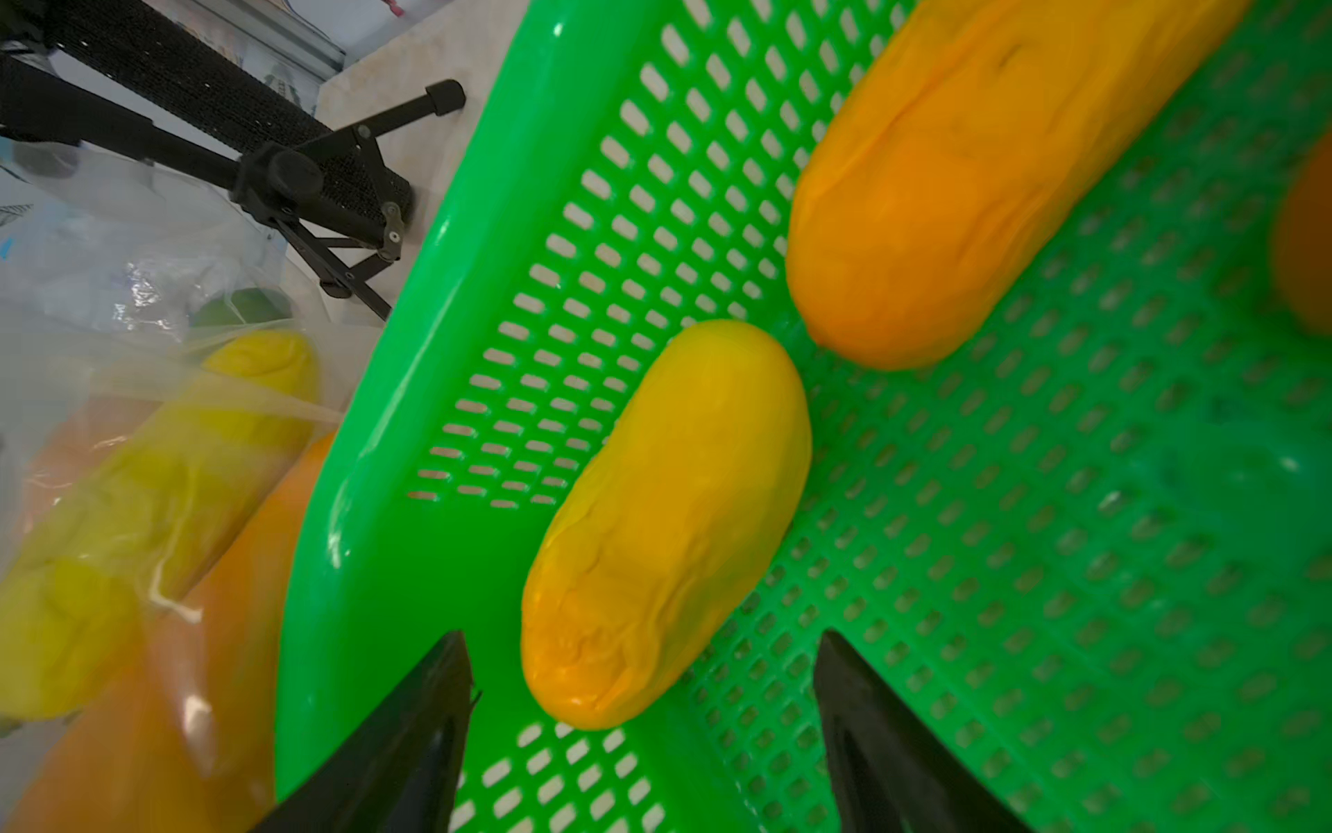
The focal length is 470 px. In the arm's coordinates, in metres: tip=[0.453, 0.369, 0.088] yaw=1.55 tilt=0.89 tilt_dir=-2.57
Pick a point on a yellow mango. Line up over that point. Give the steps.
Yellow mango: pixel (673, 518)
Spot straight below the gripper: (766, 615)
Error right in the picture: about -0.002 m
Error up in the picture: about 0.027 m
Picture right, in the arm's axes = (cos(yaw), sin(yaw)) = (cos(1.55), sin(1.55)) = (0.021, 1.000)
Picture up, in the arm's axes = (-sin(yaw), cos(yaw)) = (-1.000, 0.021)
Move = error right * picture right + error up * picture up = -0.002 * (0.021, 1.000) + 0.027 * (-1.000, 0.021) = (-0.027, -0.001) m
New position = tip + move = (0.453, 0.369) + (-0.027, -0.001) = (0.426, 0.368) m
Length of the move = sqrt((-0.027)^2 + (-0.001)^2) = 0.027 m
Already lined up (within 0.02 m)? 0.027 >= 0.02, so no
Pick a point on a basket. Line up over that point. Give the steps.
Basket: pixel (1061, 536)
Spot straight below the gripper: (766, 615)
Error right in the picture: about 0.074 m
Error up in the picture: about 0.024 m
Picture right, in the arm's axes = (cos(yaw), sin(yaw)) = (cos(1.55), sin(1.55)) = (0.021, 1.000)
Picture up, in the arm's axes = (-sin(yaw), cos(yaw)) = (-1.000, 0.021)
Move = error right * picture right + error up * picture up = 0.074 * (0.021, 1.000) + 0.024 * (-1.000, 0.021) = (-0.022, 0.075) m
New position = tip + move = (0.453, 0.369) + (-0.022, 0.075) = (0.431, 0.444) m
Length of the move = sqrt((-0.022)^2 + 0.075^2) = 0.078 m
Already lined up (within 0.02 m)? 0.078 >= 0.02, so no
